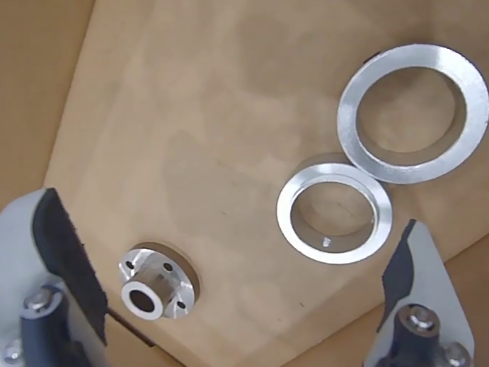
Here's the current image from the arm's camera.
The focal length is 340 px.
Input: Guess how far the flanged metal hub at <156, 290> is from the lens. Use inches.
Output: 7.9 inches
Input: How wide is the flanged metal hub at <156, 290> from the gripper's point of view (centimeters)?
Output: 4.5 centimeters
